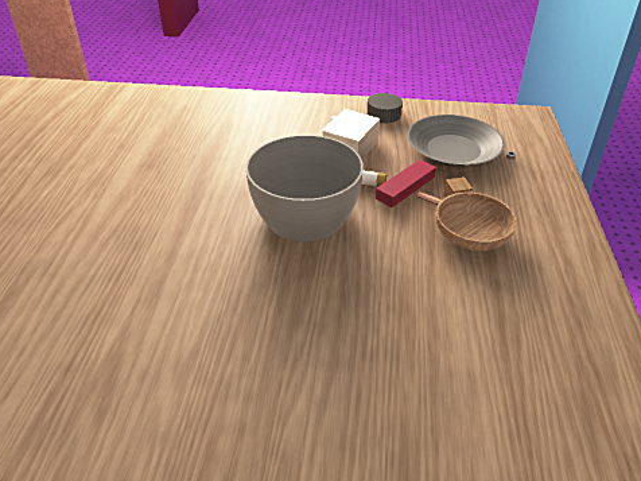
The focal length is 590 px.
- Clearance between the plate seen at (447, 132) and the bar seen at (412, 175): 8mm
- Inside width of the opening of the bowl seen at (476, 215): 90mm
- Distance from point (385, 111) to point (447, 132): 102mm
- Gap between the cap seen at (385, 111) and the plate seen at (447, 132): 45mm
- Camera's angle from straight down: 49 deg
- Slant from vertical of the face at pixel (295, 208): 3 deg
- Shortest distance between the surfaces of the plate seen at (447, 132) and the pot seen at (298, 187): 131mm
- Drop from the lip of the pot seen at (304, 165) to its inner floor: 74mm
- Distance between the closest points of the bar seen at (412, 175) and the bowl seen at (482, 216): 58mm
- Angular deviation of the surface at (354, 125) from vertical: 90 deg
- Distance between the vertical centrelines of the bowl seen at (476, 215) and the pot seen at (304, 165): 208mm
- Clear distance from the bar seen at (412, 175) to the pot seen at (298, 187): 37mm
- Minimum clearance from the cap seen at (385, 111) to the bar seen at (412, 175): 135mm
